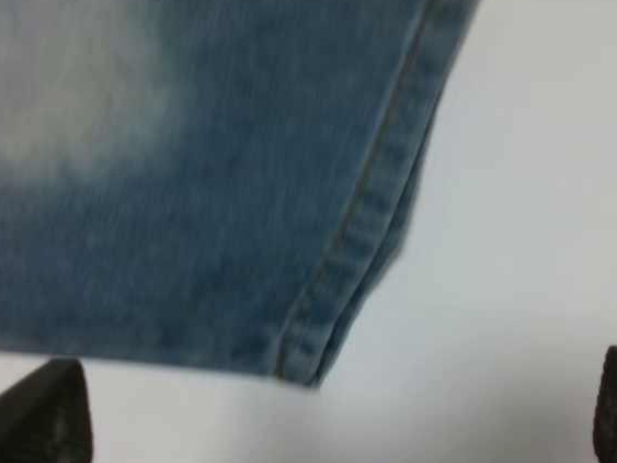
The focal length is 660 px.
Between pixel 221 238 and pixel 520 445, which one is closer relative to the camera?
pixel 221 238

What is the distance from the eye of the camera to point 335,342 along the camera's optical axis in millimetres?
259

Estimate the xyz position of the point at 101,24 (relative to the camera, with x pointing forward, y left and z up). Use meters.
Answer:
(0.226, 0.070, 0.069)

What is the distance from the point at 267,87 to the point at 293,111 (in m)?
0.012

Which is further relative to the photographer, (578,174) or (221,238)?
(578,174)

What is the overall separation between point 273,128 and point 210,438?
0.119 m

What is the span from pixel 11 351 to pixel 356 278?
124 millimetres

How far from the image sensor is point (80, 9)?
0.224m

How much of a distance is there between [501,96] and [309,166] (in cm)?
8.8

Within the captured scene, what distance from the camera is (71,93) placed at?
8.99 inches

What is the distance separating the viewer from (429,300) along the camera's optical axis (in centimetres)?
26.8

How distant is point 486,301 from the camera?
27.5 centimetres

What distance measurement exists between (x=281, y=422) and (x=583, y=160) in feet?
0.544

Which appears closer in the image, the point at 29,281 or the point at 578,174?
the point at 29,281

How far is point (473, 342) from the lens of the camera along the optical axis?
27.6 cm

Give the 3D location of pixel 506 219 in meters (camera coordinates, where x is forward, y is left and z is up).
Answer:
(0.274, -0.082, 0.005)

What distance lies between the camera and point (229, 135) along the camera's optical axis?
0.235 meters

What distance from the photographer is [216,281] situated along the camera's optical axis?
23.7 cm

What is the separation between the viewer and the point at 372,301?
0.263 metres

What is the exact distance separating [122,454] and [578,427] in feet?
0.636

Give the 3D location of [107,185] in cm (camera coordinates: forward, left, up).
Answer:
(23.0, 6.9, 1.6)
